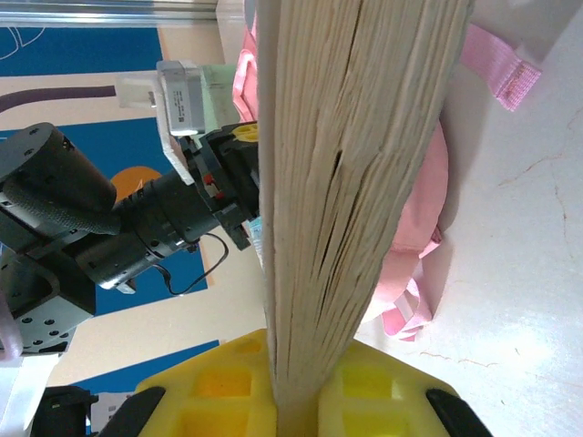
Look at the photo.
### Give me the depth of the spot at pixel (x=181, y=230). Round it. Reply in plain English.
Around 11 inches.

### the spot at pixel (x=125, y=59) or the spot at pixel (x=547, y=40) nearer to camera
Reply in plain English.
The spot at pixel (x=547, y=40) is in front.

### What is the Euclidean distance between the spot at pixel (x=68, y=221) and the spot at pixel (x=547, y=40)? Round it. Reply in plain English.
About 12 inches.

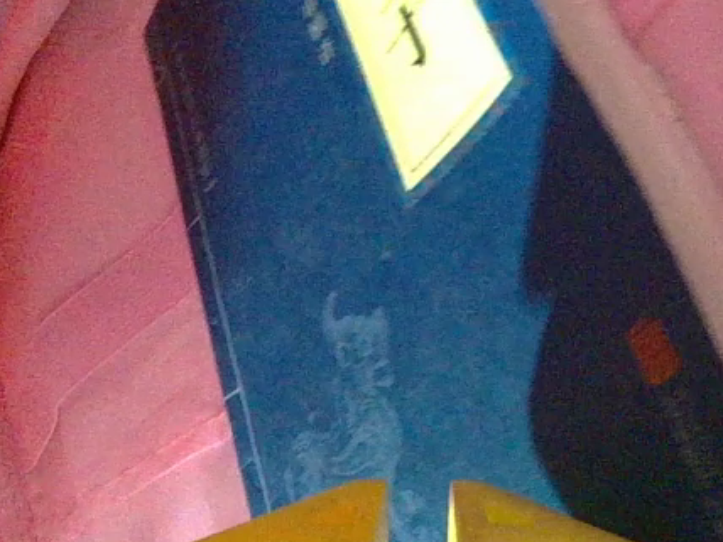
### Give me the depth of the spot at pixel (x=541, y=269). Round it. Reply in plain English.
Around 4 inches.

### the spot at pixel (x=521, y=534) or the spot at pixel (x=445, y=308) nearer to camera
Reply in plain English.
The spot at pixel (x=521, y=534) is in front.

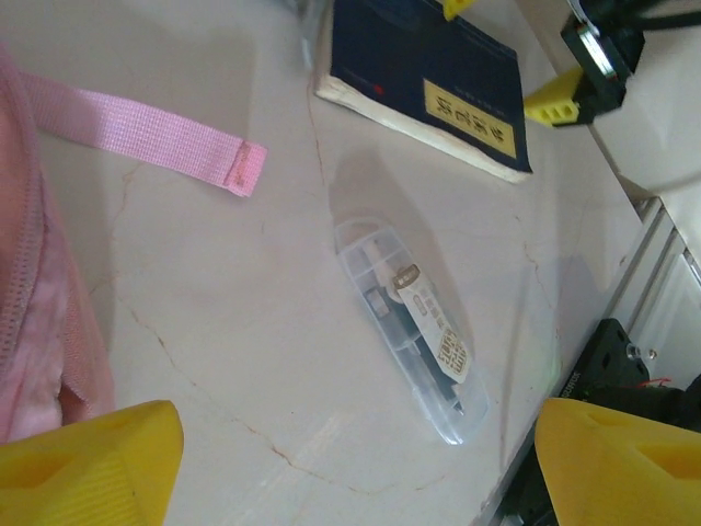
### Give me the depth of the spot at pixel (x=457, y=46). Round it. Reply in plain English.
Around 13 inches.

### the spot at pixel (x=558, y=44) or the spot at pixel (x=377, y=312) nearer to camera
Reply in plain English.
The spot at pixel (x=377, y=312) is in front.

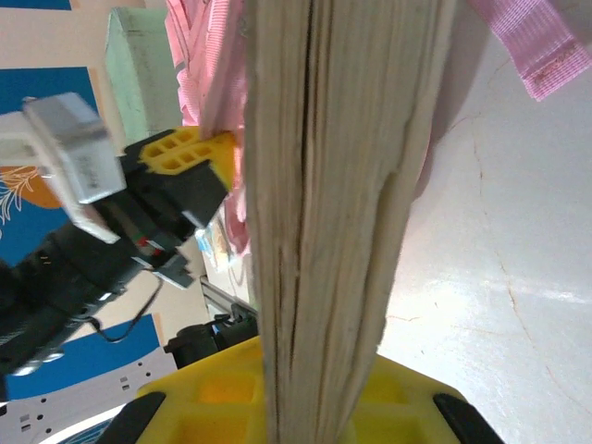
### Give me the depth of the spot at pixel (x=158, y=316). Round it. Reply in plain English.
Around 32 inches.

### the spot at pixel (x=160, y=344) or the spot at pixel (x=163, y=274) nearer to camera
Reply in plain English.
The spot at pixel (x=163, y=274) is in front.

